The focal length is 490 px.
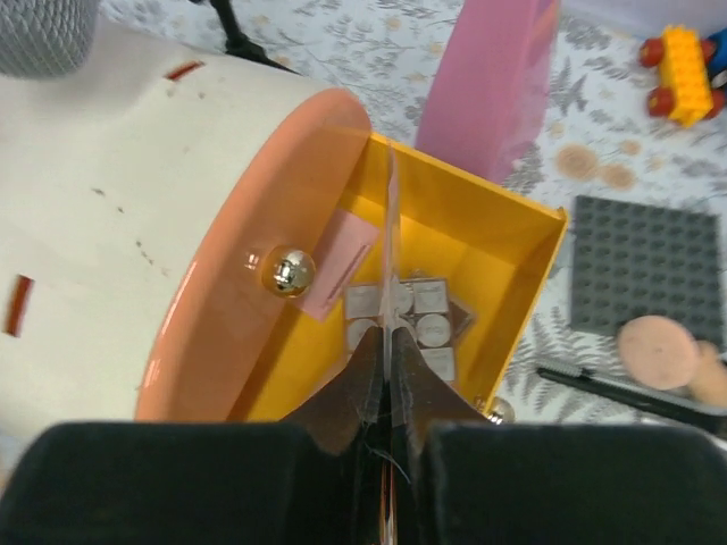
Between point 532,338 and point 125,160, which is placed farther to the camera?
point 532,338

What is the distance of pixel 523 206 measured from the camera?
262 mm

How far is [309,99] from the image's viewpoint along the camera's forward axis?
207mm

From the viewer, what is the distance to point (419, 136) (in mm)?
441

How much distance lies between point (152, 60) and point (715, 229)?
18.02 inches

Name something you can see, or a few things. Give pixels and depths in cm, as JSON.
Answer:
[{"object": "round peach puff", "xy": [659, 349], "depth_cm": 36.0}, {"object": "sponge", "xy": [713, 380], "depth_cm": 35.3}, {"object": "grey eyeshadow palette", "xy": [431, 329], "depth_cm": 28.5}]

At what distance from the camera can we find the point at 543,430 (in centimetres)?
3.2

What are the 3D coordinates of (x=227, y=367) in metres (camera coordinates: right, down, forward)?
(-0.056, 0.039, 0.206)

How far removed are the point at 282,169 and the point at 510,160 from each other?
0.302 metres

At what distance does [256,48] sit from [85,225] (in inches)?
12.81

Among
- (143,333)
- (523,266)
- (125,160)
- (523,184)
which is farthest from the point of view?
(523,184)

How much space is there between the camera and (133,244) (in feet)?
0.566

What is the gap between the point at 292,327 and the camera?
0.309 m

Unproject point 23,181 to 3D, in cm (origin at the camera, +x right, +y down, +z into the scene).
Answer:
(-12.4, -3.3, 18.5)

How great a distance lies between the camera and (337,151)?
0.239m

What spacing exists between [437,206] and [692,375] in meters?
0.233

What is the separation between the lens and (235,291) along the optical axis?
19.0cm

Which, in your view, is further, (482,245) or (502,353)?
(482,245)
